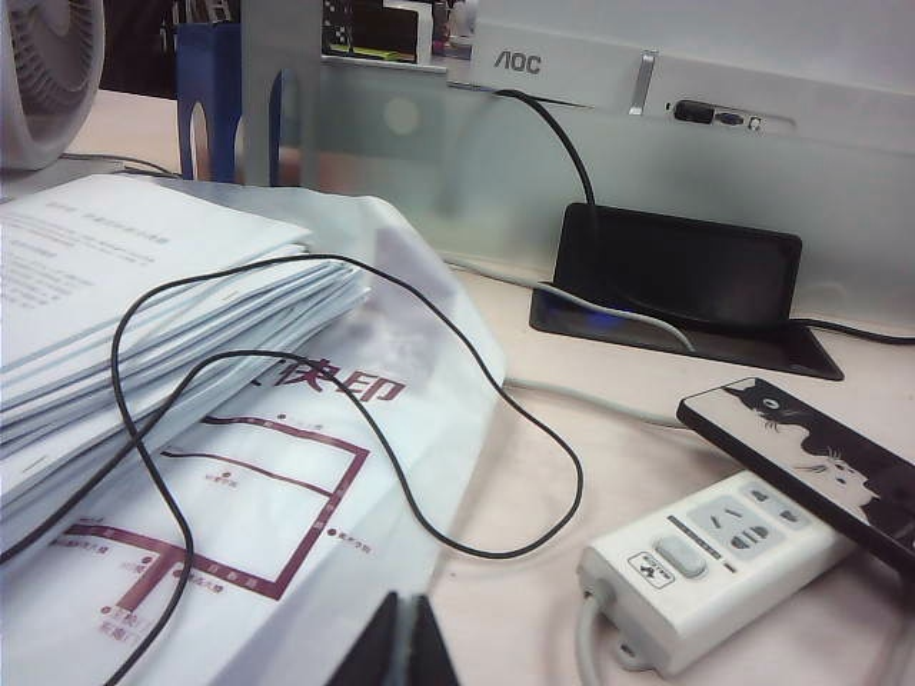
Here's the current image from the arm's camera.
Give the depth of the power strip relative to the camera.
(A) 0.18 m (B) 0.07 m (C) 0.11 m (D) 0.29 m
(D) 0.29 m
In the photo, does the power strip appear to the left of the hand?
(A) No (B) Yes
(A) No
